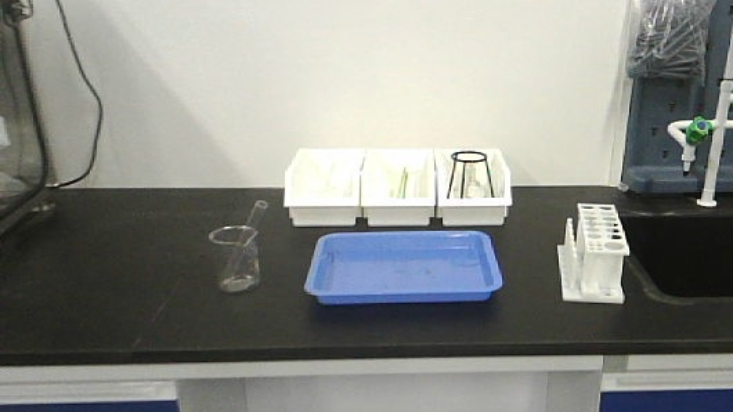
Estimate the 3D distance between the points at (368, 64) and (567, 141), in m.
0.513
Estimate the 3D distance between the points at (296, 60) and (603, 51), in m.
0.721
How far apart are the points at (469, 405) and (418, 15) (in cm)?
89.8
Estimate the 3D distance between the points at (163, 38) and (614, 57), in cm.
105.0
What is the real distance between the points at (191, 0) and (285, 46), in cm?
22.8
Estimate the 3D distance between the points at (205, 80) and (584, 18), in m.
0.897
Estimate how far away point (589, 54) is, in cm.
159.1
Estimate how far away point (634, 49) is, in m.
1.557
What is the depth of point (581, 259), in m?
1.173
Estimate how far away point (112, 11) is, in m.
1.549
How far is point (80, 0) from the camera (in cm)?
152.9
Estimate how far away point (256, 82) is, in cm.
160.7
